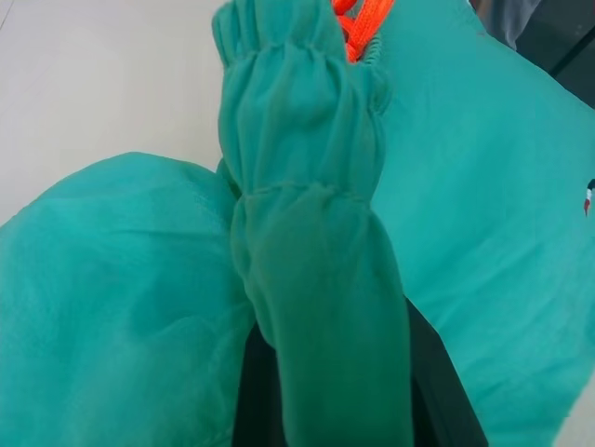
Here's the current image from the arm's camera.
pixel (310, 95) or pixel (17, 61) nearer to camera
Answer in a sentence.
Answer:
That would be pixel (310, 95).
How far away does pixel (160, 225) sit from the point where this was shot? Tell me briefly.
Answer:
Around 106 millimetres.
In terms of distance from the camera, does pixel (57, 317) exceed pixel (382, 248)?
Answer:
yes
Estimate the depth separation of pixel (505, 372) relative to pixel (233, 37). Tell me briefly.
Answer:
About 20 millimetres.
